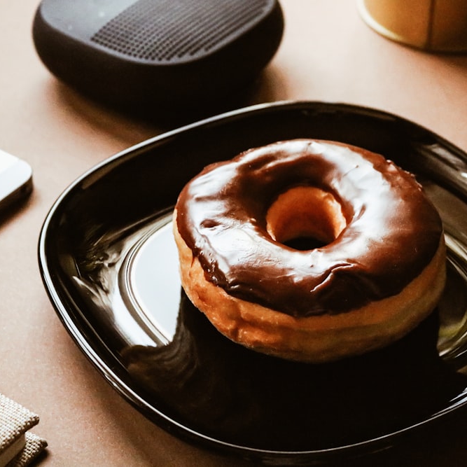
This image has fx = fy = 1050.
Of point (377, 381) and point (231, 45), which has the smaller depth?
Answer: point (377, 381)
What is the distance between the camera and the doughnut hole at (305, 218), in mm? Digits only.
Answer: 374
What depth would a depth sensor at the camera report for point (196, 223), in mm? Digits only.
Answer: 349
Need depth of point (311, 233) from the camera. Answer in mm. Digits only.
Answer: 378
